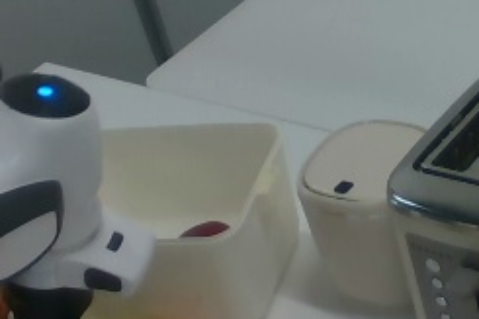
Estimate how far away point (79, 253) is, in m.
0.98
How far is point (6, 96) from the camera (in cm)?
90.7
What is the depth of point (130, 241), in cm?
101.6
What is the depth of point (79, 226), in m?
0.98
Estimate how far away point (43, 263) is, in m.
0.98
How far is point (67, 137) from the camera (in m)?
0.91
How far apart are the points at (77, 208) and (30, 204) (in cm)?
7.2
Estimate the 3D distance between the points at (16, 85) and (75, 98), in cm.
4.6
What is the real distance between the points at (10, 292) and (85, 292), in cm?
6.3
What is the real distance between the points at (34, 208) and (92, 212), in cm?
10.0
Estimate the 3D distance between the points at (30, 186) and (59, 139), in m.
0.04
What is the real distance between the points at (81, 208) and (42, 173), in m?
0.07
